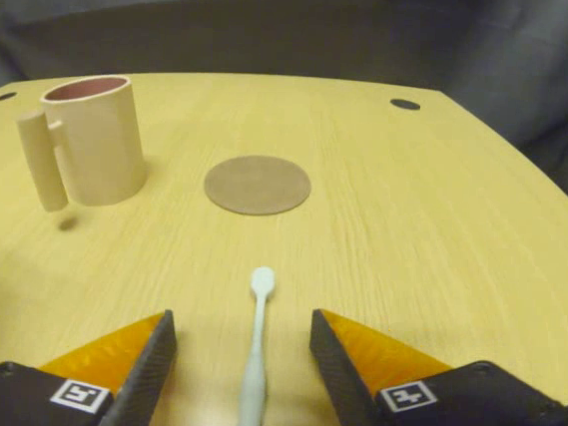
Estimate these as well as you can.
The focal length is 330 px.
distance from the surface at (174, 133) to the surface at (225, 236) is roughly 0.216 m
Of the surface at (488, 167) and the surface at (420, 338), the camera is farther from the surface at (488, 167).
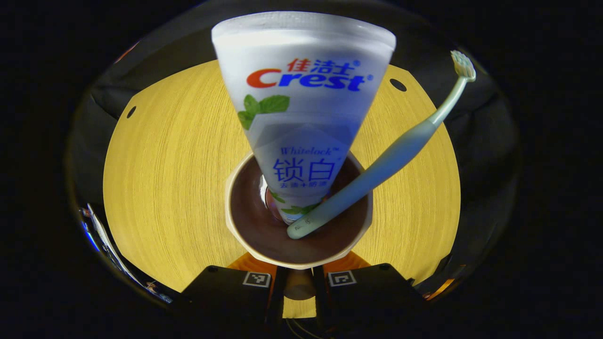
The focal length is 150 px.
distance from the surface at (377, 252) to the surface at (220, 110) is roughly 0.563 m
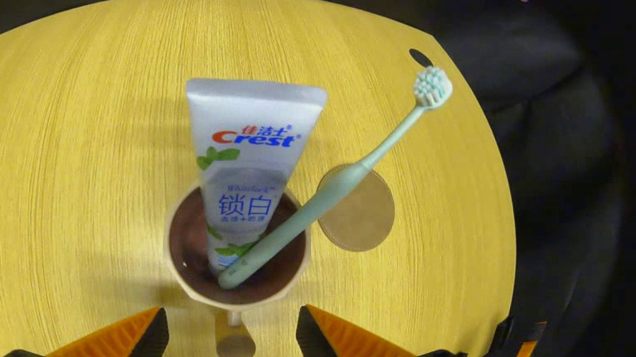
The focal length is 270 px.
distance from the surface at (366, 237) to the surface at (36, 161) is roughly 0.429 m
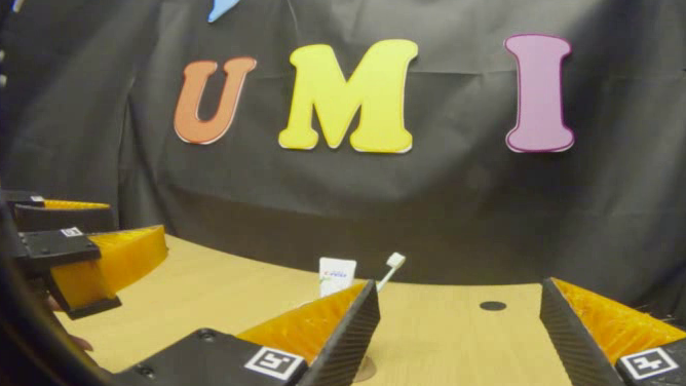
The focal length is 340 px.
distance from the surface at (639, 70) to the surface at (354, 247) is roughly 0.912 m
